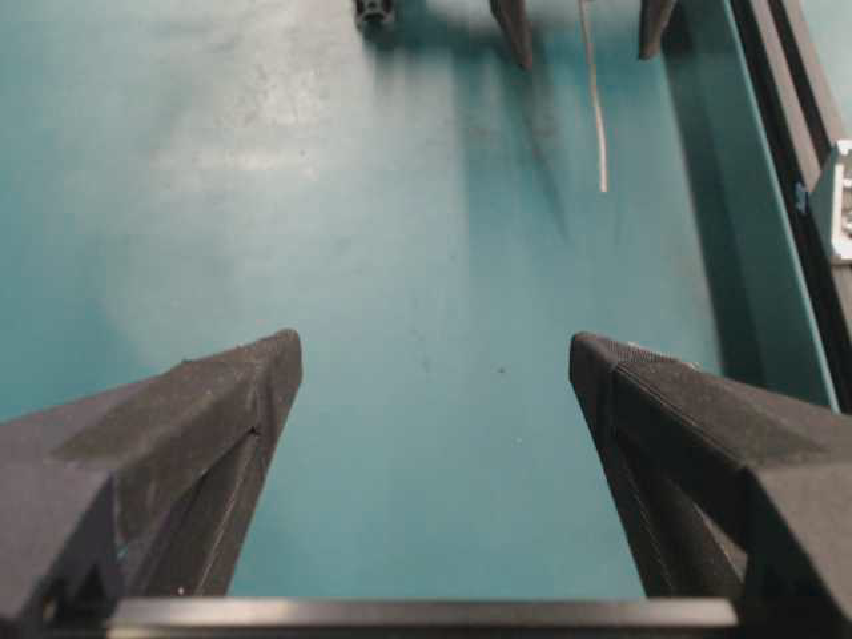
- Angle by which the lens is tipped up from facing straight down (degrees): 34
